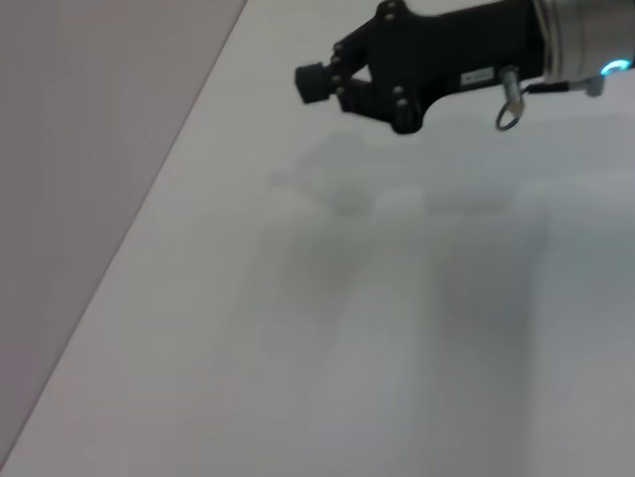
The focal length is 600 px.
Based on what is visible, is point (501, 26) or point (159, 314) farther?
point (159, 314)

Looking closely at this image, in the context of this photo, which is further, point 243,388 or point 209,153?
point 209,153

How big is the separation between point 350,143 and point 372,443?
0.772 ft

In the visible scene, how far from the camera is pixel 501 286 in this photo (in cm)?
37.5

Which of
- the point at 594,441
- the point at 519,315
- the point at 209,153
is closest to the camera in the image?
the point at 594,441

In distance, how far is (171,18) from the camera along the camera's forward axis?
489 mm

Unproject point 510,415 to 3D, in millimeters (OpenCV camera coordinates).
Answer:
(107, 94, 327)

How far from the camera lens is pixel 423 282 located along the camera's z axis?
38.6 centimetres

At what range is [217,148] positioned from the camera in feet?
1.623

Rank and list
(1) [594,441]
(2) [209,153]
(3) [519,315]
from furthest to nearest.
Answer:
(2) [209,153] → (3) [519,315] → (1) [594,441]

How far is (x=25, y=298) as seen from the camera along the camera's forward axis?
14.68 inches

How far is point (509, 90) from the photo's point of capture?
1.018ft

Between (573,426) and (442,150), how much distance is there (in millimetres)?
217

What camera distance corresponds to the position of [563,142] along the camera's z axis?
0.440m

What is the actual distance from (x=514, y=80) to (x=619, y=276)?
144mm

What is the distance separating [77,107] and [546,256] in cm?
31.6

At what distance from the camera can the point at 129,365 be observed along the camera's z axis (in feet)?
1.255

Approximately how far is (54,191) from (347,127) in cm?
22.4

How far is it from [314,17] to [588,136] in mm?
285

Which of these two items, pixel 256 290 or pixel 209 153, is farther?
pixel 209 153

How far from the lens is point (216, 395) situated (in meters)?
0.361

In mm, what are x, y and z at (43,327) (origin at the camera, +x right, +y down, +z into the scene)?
(-169, 55, 386)

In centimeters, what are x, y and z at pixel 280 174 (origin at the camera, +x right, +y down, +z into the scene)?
(-2.3, -5.1, 46.5)
